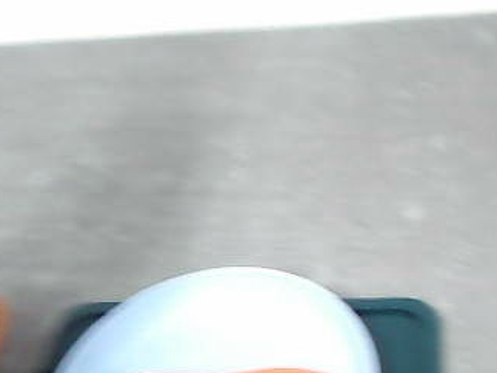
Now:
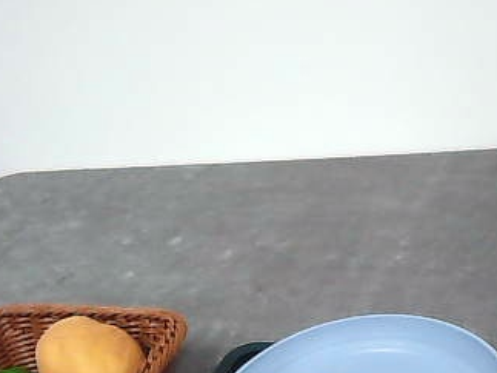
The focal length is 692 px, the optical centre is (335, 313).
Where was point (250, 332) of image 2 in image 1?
[83, 286]
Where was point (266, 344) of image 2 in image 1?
[105, 306]
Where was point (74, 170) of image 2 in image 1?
out of view
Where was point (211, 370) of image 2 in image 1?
[44, 340]
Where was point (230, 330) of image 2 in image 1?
[60, 285]
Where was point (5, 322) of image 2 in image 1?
out of view
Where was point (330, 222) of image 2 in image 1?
[156, 129]
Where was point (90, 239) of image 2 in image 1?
out of view
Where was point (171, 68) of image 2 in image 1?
out of view
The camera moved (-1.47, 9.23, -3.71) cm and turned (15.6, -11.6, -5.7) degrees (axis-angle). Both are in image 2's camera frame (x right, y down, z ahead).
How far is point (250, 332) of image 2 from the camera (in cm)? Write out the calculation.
Match in image 1: (83, 286)
Lens distortion: small
Corrected for the turn = (83, 286) rotated by (-15.6, 11.6, 5.7) degrees = (224, 457)
Parallax in y = 457 - 332 = 125 px
Pixels from centre = 457 - 313 = 144 px
Depth = (focal length * move down - pixels from centre * move ahead) / parallax = (692 * 9.23 - 144 * (-3.71)) / 125 = (6387.16 - (-534.24)) / 125 = 6921.4 / 125 = 55.4 cm
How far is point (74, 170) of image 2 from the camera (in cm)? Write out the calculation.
Match in image 1: out of view, so can't triangulate
Estimated depth ~ 94.0 cm
